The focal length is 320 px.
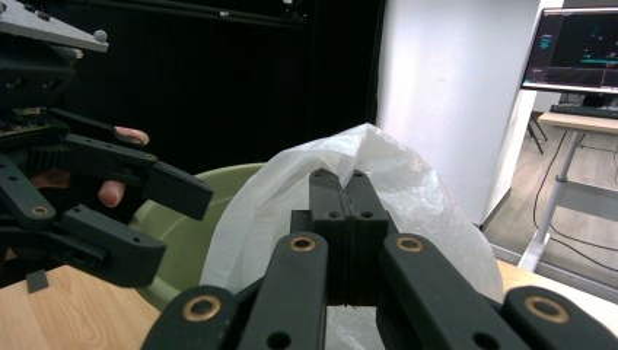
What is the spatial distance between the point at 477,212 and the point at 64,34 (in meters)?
1.965

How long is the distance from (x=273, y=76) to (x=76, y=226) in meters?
1.404

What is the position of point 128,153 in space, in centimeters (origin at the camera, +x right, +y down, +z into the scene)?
(-10.7, -1.2, 18.8)

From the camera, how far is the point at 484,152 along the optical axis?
5.467 feet

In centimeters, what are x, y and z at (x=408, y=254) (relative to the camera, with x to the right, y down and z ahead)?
(2.1, 1.7, 6.7)

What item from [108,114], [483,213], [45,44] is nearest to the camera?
[45,44]

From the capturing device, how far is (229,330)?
0.051 meters

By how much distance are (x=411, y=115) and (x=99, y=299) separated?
1.736 m

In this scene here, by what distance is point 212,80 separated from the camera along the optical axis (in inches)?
49.19

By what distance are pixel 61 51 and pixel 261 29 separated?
1.299m

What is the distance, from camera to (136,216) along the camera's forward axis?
0.217 meters

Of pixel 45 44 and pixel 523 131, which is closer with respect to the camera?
pixel 45 44

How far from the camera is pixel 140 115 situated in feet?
3.618

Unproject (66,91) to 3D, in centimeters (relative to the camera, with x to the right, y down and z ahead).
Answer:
(-73.6, -25.4, 95.7)

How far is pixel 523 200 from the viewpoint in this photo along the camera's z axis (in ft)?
7.163

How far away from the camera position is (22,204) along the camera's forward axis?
0.119 meters

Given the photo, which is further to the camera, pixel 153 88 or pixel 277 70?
pixel 277 70

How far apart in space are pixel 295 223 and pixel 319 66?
5.121ft

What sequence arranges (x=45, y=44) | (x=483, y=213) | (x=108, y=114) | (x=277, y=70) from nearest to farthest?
(x=45, y=44)
(x=108, y=114)
(x=277, y=70)
(x=483, y=213)

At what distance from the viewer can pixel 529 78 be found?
149.2 cm

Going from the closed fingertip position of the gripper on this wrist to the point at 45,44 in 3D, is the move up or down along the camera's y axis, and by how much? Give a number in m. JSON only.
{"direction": "up", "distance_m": 0.069}

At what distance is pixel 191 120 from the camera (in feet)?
4.062

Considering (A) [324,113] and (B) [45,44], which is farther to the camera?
(A) [324,113]

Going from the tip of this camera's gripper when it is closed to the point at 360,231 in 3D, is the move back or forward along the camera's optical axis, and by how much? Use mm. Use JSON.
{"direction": "back", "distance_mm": 34}

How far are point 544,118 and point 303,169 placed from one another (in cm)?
150.6

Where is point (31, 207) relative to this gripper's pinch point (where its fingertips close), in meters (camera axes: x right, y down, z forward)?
(-0.114, 0.006, 0.007)

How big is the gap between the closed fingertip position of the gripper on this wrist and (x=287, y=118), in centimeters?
148.0
